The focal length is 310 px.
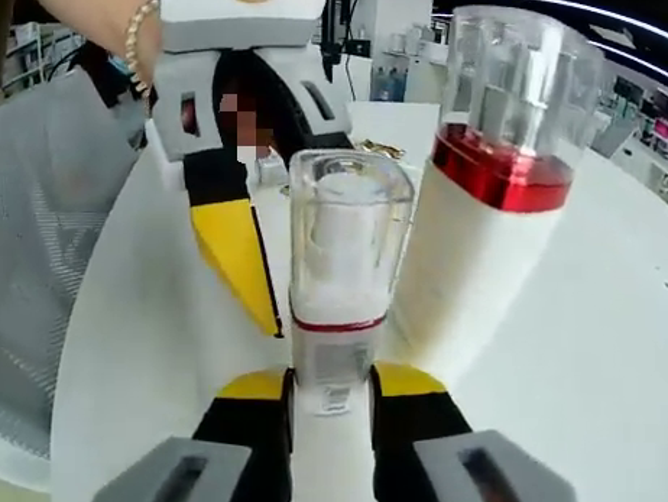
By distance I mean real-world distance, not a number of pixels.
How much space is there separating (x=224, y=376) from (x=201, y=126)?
0.411 ft

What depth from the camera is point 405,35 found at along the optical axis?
3.366 meters

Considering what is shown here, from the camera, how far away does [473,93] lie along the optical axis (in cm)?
7.1

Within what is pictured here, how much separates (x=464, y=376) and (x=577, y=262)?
19.9 centimetres

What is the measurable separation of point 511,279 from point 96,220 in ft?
1.216

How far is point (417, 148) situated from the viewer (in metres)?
0.436

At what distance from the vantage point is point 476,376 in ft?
0.503

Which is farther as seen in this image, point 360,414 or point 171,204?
point 171,204

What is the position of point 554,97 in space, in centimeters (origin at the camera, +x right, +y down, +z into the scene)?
(5.3, -3.6, 5.2)

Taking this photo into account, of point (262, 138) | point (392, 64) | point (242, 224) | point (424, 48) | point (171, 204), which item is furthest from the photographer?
point (392, 64)

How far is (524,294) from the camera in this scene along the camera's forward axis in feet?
0.671

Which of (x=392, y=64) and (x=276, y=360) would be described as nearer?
(x=276, y=360)

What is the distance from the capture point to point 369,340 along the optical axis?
8.6 cm

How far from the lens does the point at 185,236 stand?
239 mm

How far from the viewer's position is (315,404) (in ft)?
0.344

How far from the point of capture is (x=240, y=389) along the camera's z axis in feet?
0.293

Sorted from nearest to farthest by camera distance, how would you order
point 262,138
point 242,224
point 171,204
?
point 242,224 < point 262,138 < point 171,204

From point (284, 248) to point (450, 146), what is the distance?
17.6cm

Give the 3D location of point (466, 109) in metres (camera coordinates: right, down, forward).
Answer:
(0.038, -0.040, 0.075)

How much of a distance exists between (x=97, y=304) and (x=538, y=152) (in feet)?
0.845

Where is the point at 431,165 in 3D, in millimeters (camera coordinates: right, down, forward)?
(30, -26, 88)

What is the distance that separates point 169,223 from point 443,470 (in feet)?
0.913

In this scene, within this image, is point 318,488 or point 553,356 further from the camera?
point 553,356
